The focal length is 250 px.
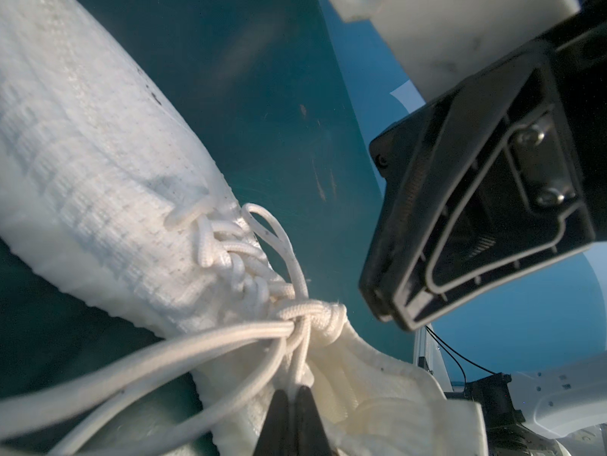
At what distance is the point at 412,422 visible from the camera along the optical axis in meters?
0.103

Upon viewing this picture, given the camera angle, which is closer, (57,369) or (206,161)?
(57,369)

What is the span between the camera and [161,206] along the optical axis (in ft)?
0.286

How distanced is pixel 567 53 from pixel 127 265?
0.497 feet

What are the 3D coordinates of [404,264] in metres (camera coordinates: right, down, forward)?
(0.028, 0.010, 0.073)

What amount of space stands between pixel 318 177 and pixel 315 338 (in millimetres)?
221

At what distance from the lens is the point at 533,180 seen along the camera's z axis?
88mm

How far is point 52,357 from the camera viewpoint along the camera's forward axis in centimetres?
8.0

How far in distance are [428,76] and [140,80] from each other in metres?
0.125

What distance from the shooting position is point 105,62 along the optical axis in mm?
96

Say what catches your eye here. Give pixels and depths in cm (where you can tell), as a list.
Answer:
- knot [320, 315]: 11.3 cm
- cream laces [231, 334]

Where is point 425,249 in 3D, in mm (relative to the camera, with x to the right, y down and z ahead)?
(36, 6, 77)

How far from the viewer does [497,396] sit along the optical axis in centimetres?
36.6

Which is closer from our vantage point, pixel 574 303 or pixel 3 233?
pixel 3 233

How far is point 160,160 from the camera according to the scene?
0.344 feet

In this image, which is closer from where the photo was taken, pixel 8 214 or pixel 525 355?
pixel 8 214

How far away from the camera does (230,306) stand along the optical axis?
3.82 inches

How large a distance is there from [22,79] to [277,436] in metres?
0.119
